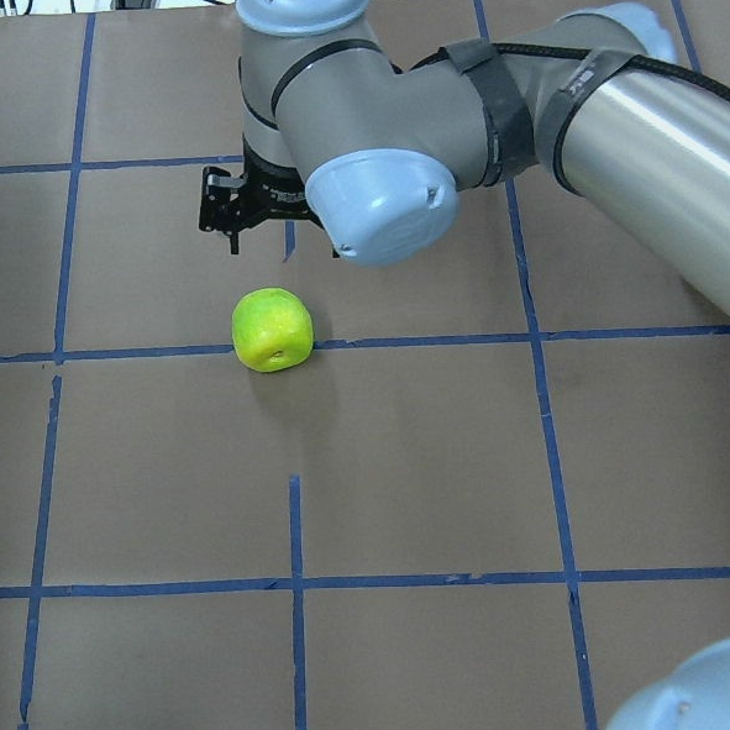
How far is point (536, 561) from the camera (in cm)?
77.9
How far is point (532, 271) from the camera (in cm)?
90.6
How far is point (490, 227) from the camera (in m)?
0.93
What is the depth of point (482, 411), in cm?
84.4
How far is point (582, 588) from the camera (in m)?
0.77
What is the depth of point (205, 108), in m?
1.02
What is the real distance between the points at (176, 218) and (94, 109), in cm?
19.1
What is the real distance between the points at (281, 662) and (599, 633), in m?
0.28
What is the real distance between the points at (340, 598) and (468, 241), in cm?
40.1
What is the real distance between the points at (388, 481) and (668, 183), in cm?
47.5
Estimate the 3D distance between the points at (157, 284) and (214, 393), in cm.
14.1
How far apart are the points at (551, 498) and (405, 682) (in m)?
0.22
